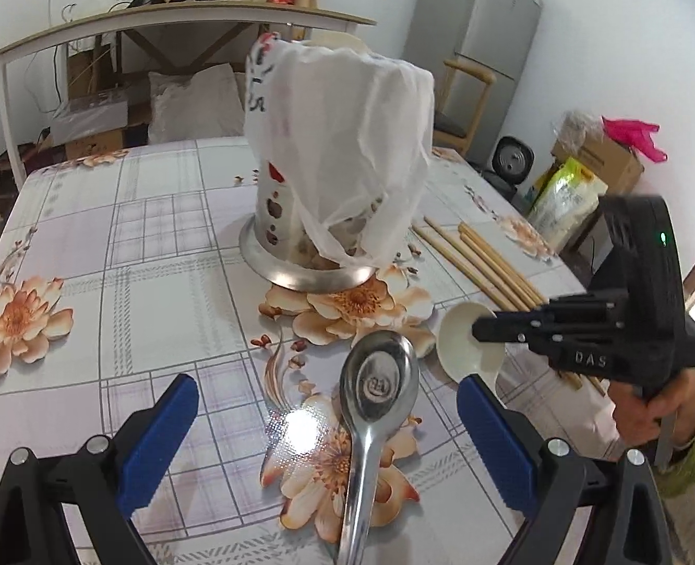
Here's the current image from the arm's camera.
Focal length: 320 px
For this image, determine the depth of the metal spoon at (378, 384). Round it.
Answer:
0.17 metres
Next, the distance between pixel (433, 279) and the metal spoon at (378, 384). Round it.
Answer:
0.14 metres
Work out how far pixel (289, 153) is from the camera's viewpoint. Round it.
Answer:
0.16 metres
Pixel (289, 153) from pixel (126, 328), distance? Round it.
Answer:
0.15 metres
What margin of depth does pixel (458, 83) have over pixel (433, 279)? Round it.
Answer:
1.32 metres
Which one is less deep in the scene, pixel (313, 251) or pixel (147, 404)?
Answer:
pixel (147, 404)
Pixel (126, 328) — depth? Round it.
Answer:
0.17 metres
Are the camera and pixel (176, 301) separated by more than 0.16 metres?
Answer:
yes
